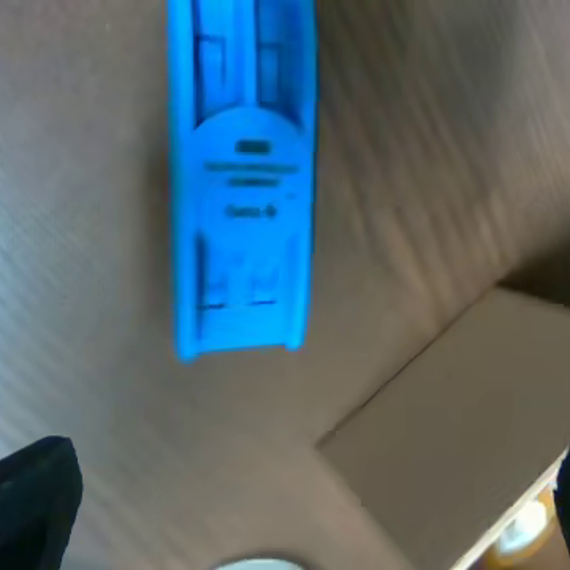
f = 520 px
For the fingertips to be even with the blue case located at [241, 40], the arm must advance 5.2 in.
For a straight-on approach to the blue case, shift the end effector 1.0 in to the left and 2.8 in up.
